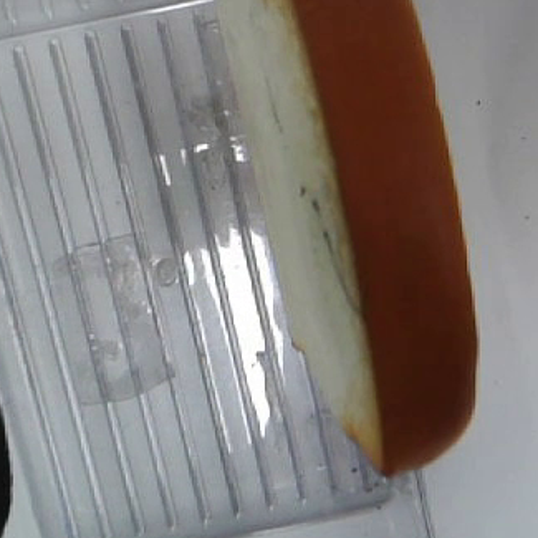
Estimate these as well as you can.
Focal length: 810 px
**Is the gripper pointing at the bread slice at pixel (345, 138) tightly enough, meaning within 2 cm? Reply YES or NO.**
NO

